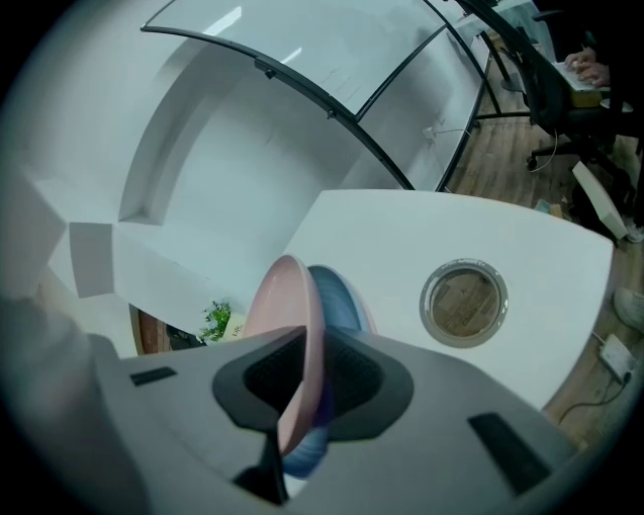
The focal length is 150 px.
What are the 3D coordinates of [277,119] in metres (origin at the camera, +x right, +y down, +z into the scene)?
(-0.189, -0.587, 0.506)

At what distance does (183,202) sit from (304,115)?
67.0cm

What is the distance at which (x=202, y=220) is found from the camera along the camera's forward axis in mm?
589

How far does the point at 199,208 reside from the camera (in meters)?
0.566

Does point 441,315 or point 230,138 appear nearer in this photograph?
point 441,315

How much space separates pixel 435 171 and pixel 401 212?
3.394ft

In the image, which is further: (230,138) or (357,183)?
(357,183)

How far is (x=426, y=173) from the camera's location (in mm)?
791

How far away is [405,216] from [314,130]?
0.661 m

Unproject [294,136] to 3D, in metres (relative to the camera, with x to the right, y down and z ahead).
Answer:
(-0.118, -0.527, 0.555)

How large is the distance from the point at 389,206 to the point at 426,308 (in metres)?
0.148

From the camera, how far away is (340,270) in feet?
0.766

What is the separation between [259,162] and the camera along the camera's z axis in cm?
56.6

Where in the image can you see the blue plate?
[339,297]

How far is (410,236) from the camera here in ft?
0.509

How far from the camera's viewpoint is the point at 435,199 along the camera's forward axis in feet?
0.473

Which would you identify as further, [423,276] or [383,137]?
[383,137]

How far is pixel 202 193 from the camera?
1.793ft
